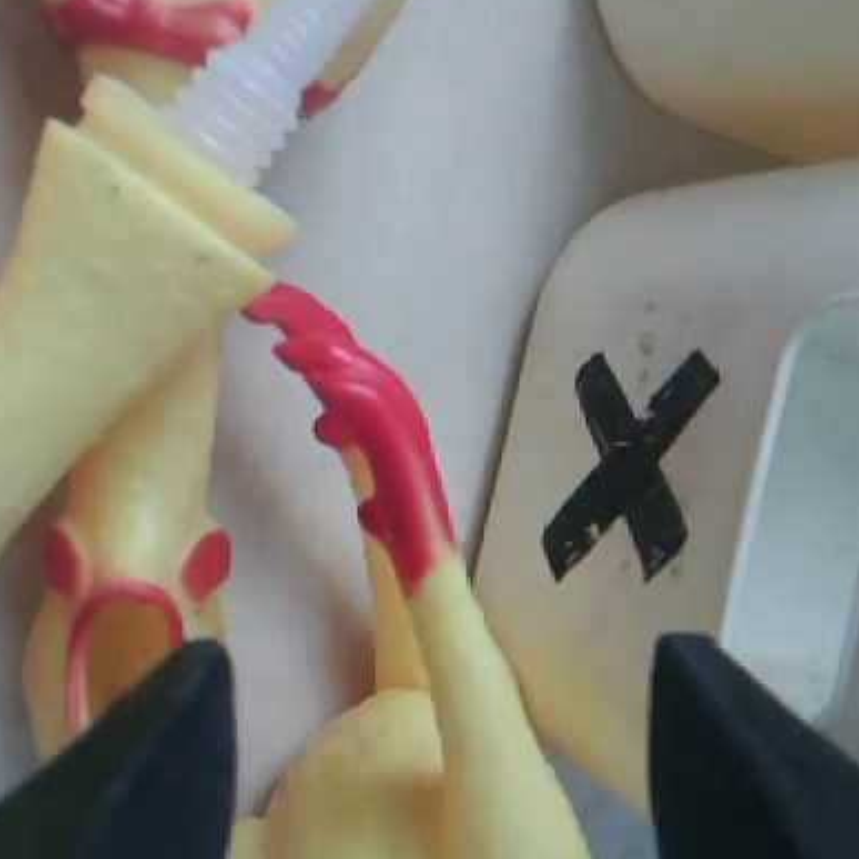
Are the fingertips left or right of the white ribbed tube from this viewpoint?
right
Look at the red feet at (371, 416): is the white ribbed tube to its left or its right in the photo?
left
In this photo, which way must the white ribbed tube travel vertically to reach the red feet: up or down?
down
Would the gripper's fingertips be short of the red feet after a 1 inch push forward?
yes
